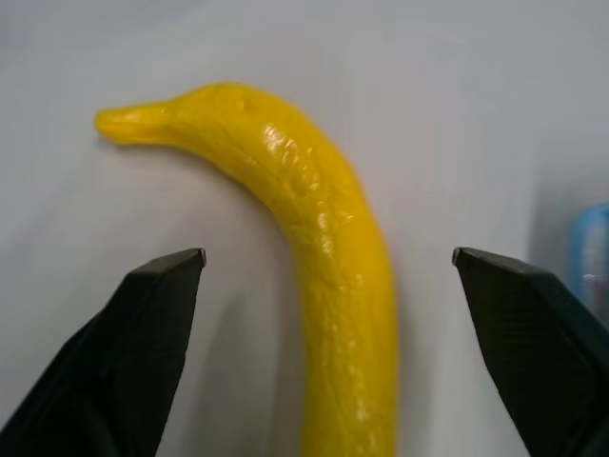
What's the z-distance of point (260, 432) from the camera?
Approx. 4.4 inches.
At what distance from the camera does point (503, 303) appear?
Approx. 3.1 inches.
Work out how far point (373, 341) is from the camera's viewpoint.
Approx. 4.1 inches.
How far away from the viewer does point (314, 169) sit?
Approx. 4.8 inches.
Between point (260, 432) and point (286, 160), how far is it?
Approx. 3.3 inches.
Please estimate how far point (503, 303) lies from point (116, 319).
Approx. 2.9 inches.
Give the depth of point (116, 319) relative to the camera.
Approx. 2.5 inches.
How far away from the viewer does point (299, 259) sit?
Approx. 4.7 inches.
